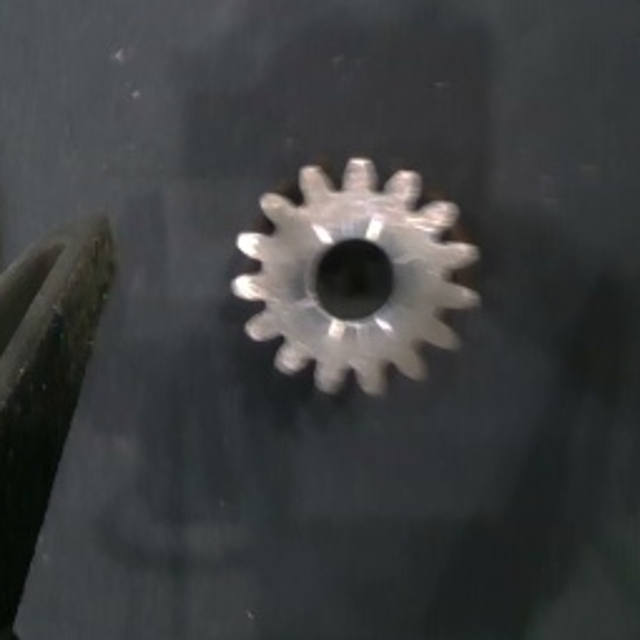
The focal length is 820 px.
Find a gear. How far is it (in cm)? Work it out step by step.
Pixel: (352, 284)
Edges: (356, 159), (356, 375)
Size in pixels = 375 - 159 = 216 px
True size ≈ 3.8 cm
Depth = focal length · true size / size in pixels = 820 · 3.8 / 216 = 14.4 cm
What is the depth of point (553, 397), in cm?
17.3
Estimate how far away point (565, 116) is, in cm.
15.9
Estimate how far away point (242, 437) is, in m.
0.18
